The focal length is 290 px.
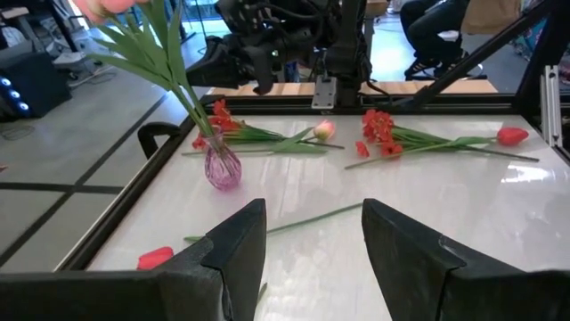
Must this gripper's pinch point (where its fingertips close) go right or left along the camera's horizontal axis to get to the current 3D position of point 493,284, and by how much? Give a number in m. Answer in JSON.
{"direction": "right", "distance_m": 0.023}

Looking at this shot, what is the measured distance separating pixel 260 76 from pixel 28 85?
322.0 cm

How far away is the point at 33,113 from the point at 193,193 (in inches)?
121.17

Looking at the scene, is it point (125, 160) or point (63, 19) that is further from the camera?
point (63, 19)

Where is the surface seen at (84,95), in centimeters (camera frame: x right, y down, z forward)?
(-210.9, -69.6, 295.4)

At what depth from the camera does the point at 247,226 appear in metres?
0.081

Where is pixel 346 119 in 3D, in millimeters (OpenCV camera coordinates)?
(128, -95, 636)

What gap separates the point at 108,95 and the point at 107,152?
3.679 feet

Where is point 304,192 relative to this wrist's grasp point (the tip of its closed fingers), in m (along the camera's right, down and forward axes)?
(0.016, 0.028, 0.365)

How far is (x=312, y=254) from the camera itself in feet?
1.249

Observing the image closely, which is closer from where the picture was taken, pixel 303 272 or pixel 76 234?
pixel 303 272

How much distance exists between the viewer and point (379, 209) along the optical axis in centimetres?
9.4

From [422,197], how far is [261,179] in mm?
263

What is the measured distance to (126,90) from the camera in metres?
2.968

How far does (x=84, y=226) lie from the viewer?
1544 mm

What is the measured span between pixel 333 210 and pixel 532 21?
48.0 cm

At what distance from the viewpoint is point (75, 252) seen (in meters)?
0.400

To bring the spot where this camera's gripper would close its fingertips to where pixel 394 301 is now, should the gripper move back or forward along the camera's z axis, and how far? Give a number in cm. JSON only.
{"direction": "back", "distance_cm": 2.8}

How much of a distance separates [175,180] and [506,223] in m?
0.525

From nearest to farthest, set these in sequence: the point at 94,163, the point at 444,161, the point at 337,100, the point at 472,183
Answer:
the point at 472,183 → the point at 444,161 → the point at 337,100 → the point at 94,163

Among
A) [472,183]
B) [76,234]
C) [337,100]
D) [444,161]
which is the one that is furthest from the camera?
[76,234]

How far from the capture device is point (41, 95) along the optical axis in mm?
2658

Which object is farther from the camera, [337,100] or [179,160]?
[337,100]

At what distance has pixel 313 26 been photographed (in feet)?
1.371

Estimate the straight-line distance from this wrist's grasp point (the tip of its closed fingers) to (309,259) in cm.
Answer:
28.8

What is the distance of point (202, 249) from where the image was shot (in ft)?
0.221

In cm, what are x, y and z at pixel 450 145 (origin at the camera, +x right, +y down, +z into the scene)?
(28.9, -3.1, 51.1)
